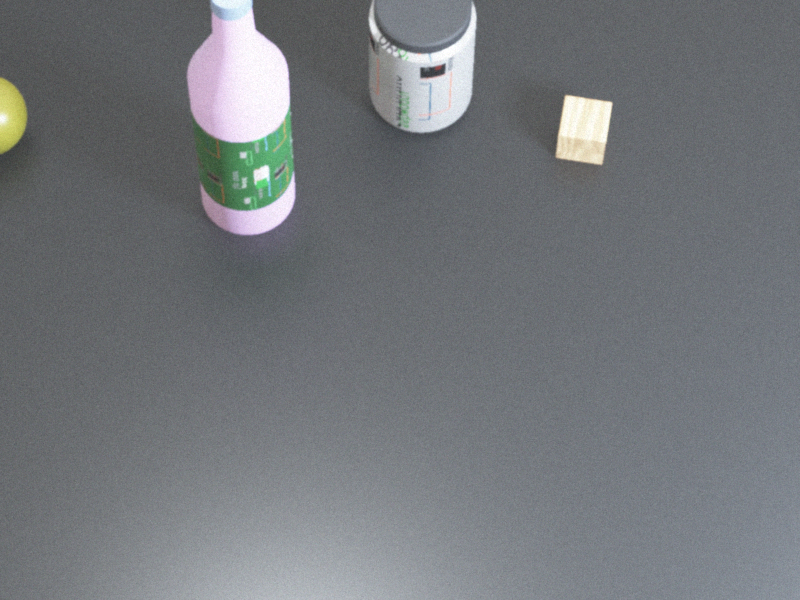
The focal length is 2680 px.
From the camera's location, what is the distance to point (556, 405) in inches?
82.86

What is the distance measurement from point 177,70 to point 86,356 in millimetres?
273

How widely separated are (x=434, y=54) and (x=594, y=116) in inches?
6.09

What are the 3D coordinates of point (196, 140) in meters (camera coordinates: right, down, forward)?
(-0.158, -0.124, 2.080)

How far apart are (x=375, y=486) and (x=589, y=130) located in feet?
1.134

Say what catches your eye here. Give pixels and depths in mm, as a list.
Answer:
- block (583,129): 2173 mm

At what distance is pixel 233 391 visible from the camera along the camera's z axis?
6.916 feet

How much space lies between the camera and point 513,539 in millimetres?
2054

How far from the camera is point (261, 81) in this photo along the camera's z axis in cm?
199.2

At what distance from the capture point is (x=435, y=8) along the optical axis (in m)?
2.110

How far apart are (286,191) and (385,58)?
133 millimetres

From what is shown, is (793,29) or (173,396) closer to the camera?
(173,396)

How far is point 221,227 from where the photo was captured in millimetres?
2173

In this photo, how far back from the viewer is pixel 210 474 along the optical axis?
2.076 m

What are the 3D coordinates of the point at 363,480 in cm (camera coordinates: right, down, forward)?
(-2.8, 14.0, 207.5)

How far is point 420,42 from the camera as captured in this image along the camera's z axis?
2096 mm
